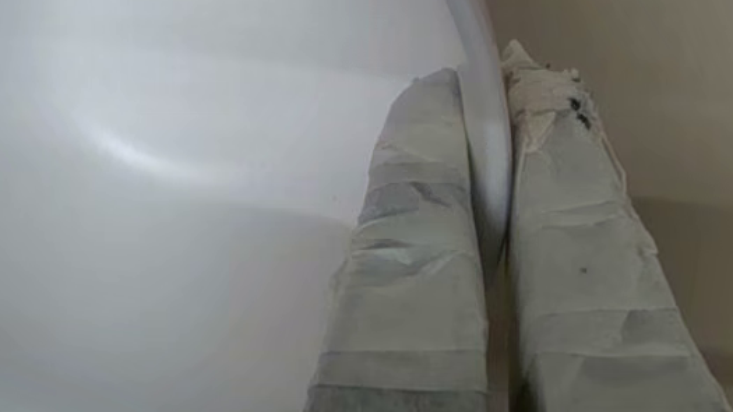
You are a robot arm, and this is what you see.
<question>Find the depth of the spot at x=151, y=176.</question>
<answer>7.0 inches</answer>
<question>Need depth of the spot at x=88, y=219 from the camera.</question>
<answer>6.9 inches</answer>
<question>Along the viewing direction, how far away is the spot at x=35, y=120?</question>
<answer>6.7 inches</answer>
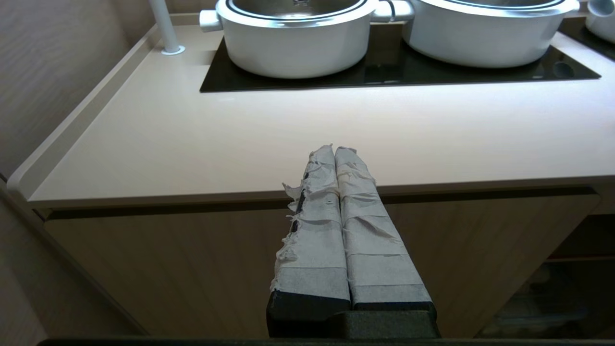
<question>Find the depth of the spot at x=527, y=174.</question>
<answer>17.3 inches</answer>
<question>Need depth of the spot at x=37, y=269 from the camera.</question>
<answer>20.8 inches</answer>
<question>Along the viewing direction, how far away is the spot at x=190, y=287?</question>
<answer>23.2 inches</answer>
